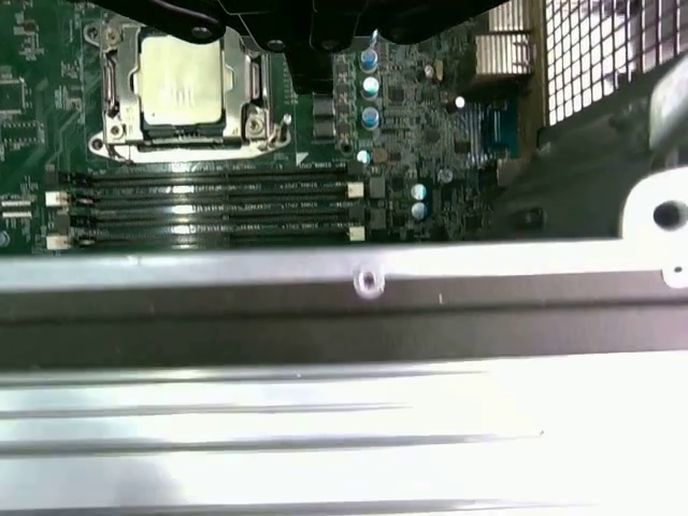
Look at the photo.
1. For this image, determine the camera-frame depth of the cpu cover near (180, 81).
205 mm.
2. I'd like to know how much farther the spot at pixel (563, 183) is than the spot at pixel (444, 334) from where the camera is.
52 mm.
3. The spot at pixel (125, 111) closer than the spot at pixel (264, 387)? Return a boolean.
False
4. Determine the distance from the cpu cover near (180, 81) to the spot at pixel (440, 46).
129 mm.
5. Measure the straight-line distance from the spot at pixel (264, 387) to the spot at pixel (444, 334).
29 mm.
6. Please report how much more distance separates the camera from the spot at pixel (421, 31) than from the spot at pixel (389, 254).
32 mm.
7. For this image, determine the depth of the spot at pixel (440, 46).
212 mm.
